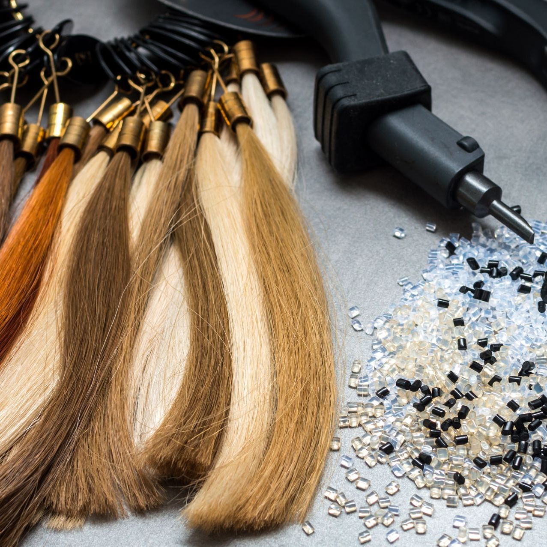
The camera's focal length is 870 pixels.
I'm curious how wide the metal tool tip near (511, 219) is. Answer: ~0.5cm.
Measure longest side of the gold ferrule near (131, 136). Answer: ~1.2cm.
Next: overall length of the metal hook near (51, 59). Answer: ~2.5cm.
Please tell me how long the gold metal tube tip near (75, 134) is. Answer: ~1.3cm.
